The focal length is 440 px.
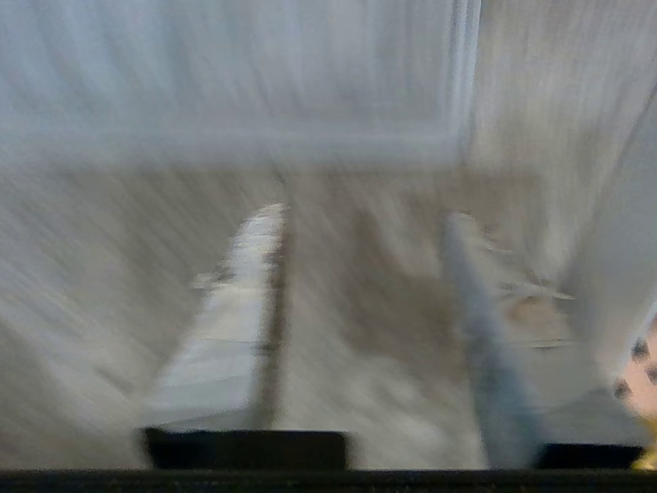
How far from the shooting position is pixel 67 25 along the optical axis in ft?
0.731

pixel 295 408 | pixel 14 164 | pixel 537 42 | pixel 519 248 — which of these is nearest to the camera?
pixel 537 42

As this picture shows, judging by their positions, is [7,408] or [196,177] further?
[7,408]

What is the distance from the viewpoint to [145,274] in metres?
0.290

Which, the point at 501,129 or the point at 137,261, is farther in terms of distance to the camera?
the point at 137,261

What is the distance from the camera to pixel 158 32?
0.707 ft

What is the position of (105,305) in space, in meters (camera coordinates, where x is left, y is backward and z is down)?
(0.160, -0.311, 0.043)

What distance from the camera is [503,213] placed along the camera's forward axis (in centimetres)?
22.4

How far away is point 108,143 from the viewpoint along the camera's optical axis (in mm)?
250

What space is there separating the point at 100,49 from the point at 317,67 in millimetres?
115

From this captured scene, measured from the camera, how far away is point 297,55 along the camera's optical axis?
0.683 feet

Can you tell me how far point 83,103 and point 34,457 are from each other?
379 millimetres

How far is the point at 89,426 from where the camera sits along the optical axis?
385 millimetres

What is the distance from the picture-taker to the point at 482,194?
0.222 meters

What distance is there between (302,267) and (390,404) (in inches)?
4.66

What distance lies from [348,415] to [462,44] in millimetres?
246

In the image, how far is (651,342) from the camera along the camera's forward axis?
0.179 metres

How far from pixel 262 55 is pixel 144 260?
154 mm

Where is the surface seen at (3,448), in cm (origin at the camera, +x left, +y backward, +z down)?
(32.8, -43.3, 20.4)

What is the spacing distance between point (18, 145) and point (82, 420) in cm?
24.8

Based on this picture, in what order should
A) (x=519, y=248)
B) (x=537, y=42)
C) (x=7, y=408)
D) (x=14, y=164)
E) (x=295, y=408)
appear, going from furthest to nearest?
(x=7, y=408) > (x=295, y=408) > (x=14, y=164) > (x=519, y=248) > (x=537, y=42)

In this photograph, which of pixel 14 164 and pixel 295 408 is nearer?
pixel 14 164

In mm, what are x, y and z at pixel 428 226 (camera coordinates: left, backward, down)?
(-53, -235, -11)
